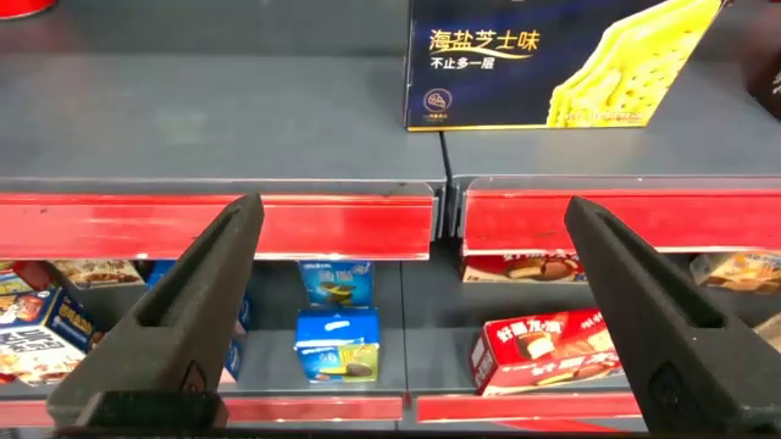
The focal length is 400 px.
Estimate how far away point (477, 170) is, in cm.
23.2
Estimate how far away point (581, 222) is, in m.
0.115
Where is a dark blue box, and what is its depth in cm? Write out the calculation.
Location: (550, 61)
Edges: (406, 65), (683, 65)
Size in pixels = 683 - 406 = 277 px
Actual size ~ 16.0 cm
Distance from the camera = focal length * actual size / size in pixels = 400 * 16.0 / 277 = 23.1 cm
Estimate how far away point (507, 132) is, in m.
0.255
